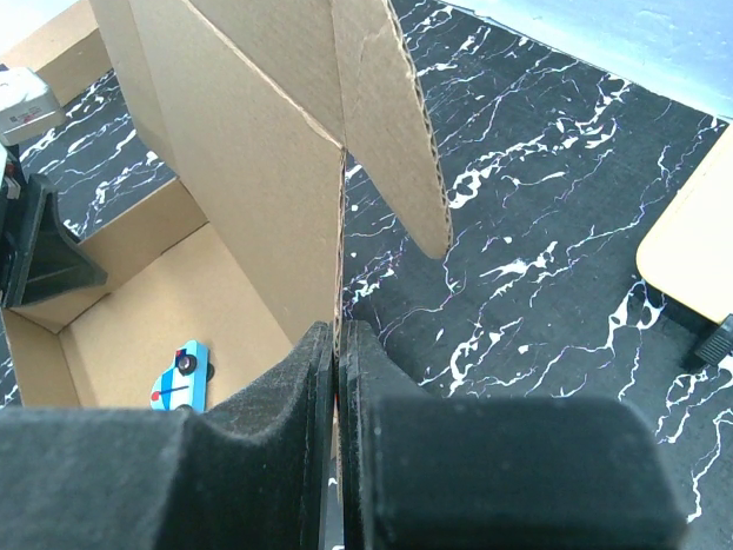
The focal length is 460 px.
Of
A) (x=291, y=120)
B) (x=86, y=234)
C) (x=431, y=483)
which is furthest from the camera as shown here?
(x=86, y=234)

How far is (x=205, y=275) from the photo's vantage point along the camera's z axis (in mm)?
418

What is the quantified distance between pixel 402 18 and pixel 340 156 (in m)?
0.472

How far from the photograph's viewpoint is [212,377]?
36.8cm

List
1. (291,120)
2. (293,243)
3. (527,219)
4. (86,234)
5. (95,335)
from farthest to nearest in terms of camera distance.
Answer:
(86,234), (95,335), (527,219), (293,243), (291,120)

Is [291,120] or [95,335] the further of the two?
[95,335]

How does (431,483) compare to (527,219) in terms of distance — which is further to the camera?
(527,219)

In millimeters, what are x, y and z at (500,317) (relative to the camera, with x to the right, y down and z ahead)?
(98, 31, 339)

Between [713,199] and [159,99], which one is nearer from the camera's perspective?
[713,199]

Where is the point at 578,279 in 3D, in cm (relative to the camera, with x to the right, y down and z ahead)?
(15.5, 0.4, 33.9)

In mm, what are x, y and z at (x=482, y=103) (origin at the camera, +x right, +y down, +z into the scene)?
(111, -164, 442)

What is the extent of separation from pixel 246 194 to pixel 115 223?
0.712ft

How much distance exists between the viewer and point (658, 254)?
11.66 inches

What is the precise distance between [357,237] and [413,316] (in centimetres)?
9.1

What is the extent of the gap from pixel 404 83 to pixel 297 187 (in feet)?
0.270

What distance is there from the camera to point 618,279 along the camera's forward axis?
332 millimetres

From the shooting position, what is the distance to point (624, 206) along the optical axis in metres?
0.358

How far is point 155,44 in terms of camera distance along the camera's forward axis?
256 millimetres

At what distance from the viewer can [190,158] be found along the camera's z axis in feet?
1.027

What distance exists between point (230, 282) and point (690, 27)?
43.3 centimetres

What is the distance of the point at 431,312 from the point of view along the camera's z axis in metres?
0.353

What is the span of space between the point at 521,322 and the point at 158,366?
0.294 m

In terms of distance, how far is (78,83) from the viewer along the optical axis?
60.6 centimetres
